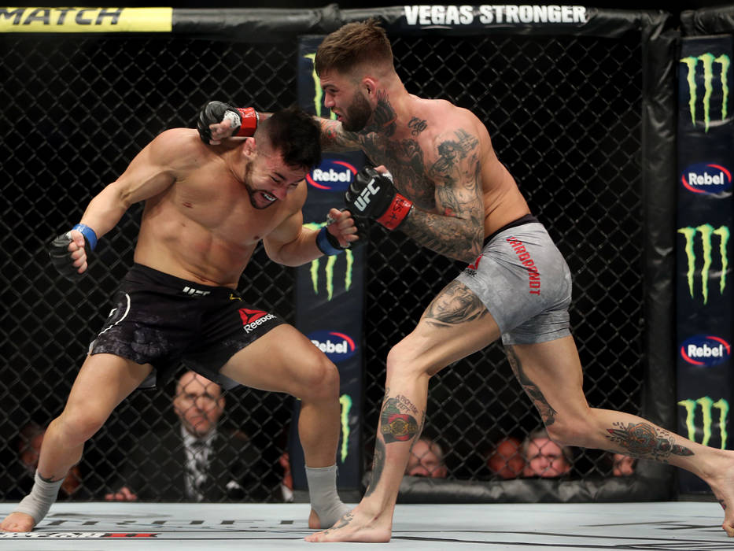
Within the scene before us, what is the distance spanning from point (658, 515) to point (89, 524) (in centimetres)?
162

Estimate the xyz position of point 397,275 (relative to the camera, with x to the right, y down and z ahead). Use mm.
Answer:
(114, 1, 6779)

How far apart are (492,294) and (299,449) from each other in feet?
6.48

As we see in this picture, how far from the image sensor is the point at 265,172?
4150 millimetres

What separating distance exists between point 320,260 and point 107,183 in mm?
1530

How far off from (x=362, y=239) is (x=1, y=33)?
2.06 meters

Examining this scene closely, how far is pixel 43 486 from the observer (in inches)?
166

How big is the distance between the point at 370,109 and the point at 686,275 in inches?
82.7

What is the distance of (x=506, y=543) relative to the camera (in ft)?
12.4

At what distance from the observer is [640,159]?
690 centimetres

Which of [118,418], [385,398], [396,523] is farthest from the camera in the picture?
[118,418]

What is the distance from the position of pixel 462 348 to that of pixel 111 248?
3.13 meters

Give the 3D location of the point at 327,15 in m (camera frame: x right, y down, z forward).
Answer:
(-0.13, -0.85, 5.98)

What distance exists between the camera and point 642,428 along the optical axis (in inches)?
171

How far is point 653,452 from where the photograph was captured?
4362 mm

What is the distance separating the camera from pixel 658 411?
19.4ft

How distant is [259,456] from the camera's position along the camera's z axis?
6360 millimetres

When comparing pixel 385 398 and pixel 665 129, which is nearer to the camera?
pixel 385 398

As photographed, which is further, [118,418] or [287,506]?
[118,418]

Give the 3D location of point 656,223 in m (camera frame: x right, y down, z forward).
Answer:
(0.95, -0.17, 5.97)

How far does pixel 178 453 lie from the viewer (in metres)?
6.85

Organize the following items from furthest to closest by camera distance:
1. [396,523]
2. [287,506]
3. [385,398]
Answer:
[287,506] > [396,523] > [385,398]

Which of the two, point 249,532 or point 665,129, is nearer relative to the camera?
point 249,532
